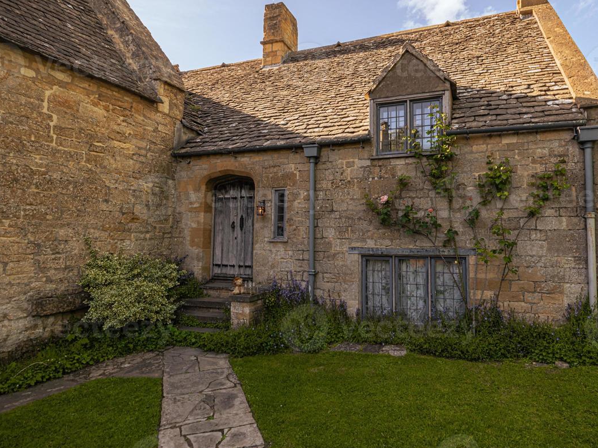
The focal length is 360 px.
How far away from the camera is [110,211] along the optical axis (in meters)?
8.35

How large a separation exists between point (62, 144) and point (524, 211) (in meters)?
9.01

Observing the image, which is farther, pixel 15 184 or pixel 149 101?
pixel 149 101

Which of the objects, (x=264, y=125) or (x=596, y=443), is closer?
(x=596, y=443)

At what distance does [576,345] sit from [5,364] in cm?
957

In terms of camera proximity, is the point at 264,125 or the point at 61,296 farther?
the point at 264,125

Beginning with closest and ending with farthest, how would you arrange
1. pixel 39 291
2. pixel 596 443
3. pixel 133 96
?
pixel 596 443 → pixel 39 291 → pixel 133 96

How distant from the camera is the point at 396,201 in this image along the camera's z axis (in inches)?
295

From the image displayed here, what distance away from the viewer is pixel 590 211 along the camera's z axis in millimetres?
5790

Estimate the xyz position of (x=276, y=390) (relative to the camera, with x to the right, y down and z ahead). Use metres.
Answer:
(-0.27, 2.36, 5.22)

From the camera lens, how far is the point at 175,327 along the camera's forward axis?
26.0 feet

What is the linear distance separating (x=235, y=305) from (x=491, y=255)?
527 cm

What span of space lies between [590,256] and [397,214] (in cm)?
358

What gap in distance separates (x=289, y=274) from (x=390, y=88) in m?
4.83

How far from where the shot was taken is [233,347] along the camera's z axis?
6.88 metres

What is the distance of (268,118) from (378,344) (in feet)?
21.3

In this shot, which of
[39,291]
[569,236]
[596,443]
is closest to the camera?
[596,443]

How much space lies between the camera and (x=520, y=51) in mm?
8582

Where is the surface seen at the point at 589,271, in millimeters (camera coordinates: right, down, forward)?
(5212, 850, 5801)

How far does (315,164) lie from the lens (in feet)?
27.2

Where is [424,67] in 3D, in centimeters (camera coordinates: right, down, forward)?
(279, -346, 746)

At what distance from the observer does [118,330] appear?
7747mm

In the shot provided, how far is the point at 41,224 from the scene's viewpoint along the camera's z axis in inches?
283
